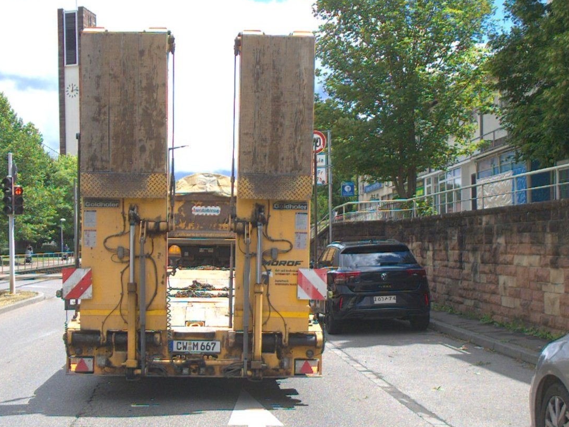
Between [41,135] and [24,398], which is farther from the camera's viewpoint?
[41,135]

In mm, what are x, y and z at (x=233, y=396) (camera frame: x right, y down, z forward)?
(-530, 1798, 8707)

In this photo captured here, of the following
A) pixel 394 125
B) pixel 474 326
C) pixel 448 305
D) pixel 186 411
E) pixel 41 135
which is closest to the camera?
pixel 186 411

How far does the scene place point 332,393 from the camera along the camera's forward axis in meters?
8.91

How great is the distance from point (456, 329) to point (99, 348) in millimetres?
7509

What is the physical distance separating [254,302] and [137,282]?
114cm

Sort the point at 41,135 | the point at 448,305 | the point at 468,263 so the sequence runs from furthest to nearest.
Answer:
1. the point at 41,135
2. the point at 448,305
3. the point at 468,263

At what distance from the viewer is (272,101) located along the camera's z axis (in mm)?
8175

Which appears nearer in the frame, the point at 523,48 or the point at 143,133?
the point at 143,133

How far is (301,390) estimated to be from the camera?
29.6ft

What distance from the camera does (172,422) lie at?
7.85m

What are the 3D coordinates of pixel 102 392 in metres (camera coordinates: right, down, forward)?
(-1.90, 1.79, 8.72)

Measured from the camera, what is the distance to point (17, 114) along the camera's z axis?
210 feet

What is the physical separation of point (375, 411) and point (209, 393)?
186cm

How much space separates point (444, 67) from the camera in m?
26.6

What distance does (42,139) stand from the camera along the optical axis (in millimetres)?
68040

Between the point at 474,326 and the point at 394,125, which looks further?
the point at 394,125

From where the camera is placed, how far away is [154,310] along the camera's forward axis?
813 cm

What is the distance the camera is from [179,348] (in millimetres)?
8353

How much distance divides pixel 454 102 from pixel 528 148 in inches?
356

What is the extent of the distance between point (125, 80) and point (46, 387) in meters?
3.30

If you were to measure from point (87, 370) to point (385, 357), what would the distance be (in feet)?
15.9

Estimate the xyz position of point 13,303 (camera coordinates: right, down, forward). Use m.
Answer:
(-7.10, 2.23, 21.70)
